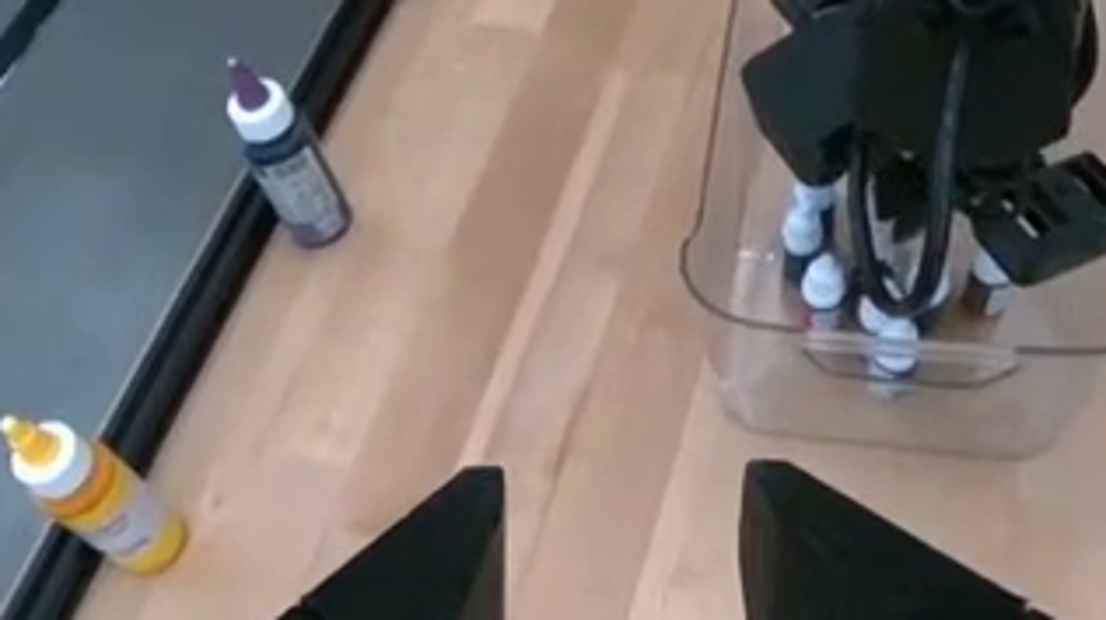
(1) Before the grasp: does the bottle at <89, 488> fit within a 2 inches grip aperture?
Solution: Yes.
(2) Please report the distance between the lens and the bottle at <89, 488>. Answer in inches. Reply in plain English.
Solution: It's about 18 inches away.
